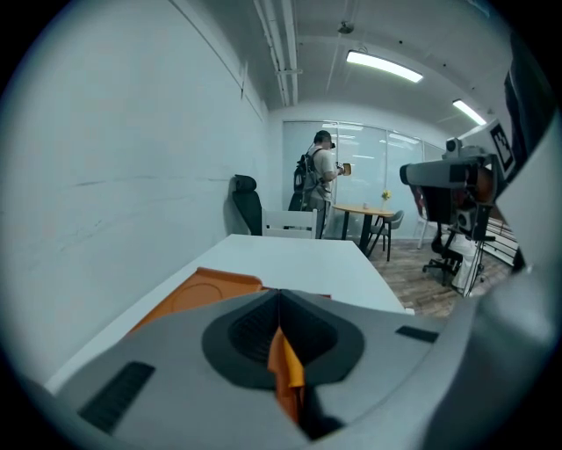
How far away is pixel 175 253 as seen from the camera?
1.852ft

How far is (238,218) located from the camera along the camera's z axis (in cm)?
129.1

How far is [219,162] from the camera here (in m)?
0.909

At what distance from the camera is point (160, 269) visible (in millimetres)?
467

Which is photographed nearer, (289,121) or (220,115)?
(220,115)

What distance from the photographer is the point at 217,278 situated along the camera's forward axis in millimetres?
226

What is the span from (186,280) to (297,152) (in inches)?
104.63

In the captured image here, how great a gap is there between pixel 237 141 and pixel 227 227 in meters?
0.855

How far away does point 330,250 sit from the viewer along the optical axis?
48.6 centimetres

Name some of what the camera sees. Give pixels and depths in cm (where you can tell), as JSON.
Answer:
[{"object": "white chair", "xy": [290, 224], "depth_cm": 85.6}, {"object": "standing person", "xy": [320, 171]}]

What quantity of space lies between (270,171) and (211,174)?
70.12 inches

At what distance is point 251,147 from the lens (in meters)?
1.521

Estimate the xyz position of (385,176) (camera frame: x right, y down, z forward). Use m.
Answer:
(2.224, -1.020, 2.233)

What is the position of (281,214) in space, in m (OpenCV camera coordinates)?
(0.015, -0.066, 0.855)

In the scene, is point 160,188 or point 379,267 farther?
point 379,267

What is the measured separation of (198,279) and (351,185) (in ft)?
9.297

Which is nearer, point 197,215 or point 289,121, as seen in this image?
point 197,215

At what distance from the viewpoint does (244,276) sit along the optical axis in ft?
0.736
